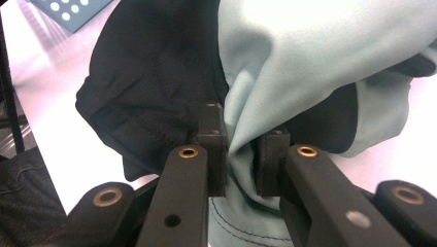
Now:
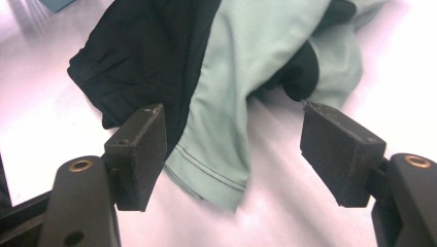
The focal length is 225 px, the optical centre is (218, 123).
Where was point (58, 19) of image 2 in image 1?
[75, 38]
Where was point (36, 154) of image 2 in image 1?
[74, 162]
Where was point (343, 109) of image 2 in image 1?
hidden
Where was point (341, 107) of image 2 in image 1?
hidden
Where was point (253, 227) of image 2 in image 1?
hidden
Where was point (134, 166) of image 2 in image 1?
on the gripper
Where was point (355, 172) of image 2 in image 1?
on the gripper
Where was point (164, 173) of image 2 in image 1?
hidden
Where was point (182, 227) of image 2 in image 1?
hidden
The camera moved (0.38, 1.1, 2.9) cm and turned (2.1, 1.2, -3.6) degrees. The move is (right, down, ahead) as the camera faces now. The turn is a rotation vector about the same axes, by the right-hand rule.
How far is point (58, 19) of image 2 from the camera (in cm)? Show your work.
Same point in image 1: (75, 38)
Lens distortion: small
Corrected for the turn = (75, 38) rotated by (-2.1, -1.2, 3.6) degrees = (76, 37)
Disparity in x = 76 − 58 = 18 px
Pixels from centre = 76 − 218 = -142 px
Depth = (focal length × move right − pixels from centre × move ahead) ÷ disparity = (225 × 0.38 − (-142) × 2.9) ÷ 18 = (85.5 − (-411.8)) ÷ 18 = 497.3 ÷ 18 = 27.6 cm
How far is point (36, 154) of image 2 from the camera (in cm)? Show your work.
Same point in image 1: (74, 162)
Lens distortion: small
Corrected for the turn = (74, 162) rotated by (-2.1, -1.2, 3.6) degrees = (64, 162)
Disparity in x = 64 − 36 = 28 px
Pixels from centre = 64 − 218 = -154 px
Depth = (focal length × move right − pixels from centre × move ahead) ÷ disparity = (225 × 0.38 − (-154) × 2.9) ÷ 28 = (85.5 − (-446.6)) ÷ 28 = 532.1 ÷ 28 = 19.0 cm
